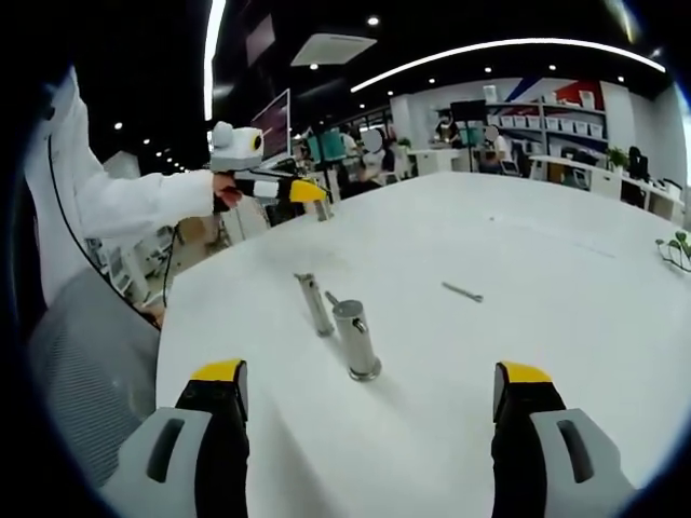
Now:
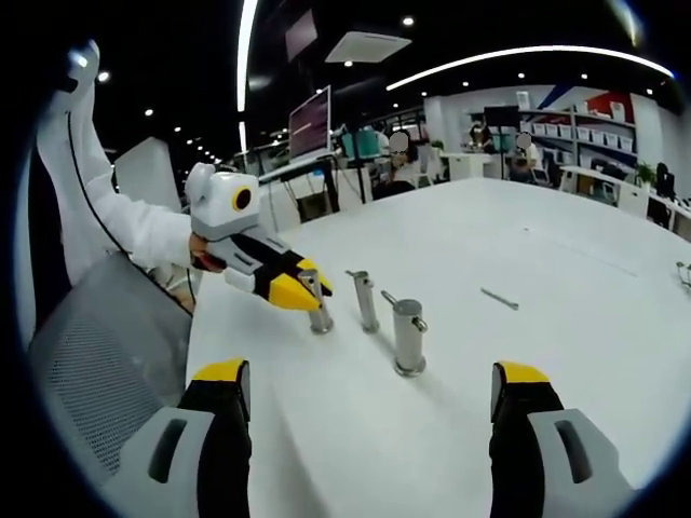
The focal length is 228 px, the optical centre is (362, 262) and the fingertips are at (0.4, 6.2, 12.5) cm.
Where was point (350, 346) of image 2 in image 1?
[305, 351]
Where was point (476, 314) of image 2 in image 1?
[436, 310]
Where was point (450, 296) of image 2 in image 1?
[409, 292]
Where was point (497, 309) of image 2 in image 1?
[460, 303]
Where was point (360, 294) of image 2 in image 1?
[307, 297]
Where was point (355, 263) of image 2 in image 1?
[314, 266]
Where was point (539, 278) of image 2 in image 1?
[505, 267]
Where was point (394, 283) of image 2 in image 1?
[353, 283]
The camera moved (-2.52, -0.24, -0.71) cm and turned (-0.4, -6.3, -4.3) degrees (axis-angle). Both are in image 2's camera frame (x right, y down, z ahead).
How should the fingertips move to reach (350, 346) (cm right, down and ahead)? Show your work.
In image 1: (305, 351)
Lens distortion: too large to triangulate
Depth by eye: about 20.5 cm
Right of the camera: about -1.1 cm
Down from the camera: about 7.9 cm
From the fingertips = (right, down, depth) - fingertips = (-1.1, 7.9, 20.5) - (0.4, 6.2, 12.5) = (-1.5, 1.7, 8.0) cm
Between the fingers? no
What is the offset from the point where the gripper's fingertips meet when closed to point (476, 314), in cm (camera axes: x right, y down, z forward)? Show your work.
In image 1: (436, 310)
Lens distortion: too large to triangulate
Depth by eye: about 21.0 cm
Right of the camera: about 11.8 cm
Down from the camera: about 5.3 cm
From the fingertips = (right, down, depth) - fingertips = (11.8, 5.3, 21.0) - (0.4, 6.2, 12.5) = (11.4, -0.9, 8.5) cm
Between the fingers? no
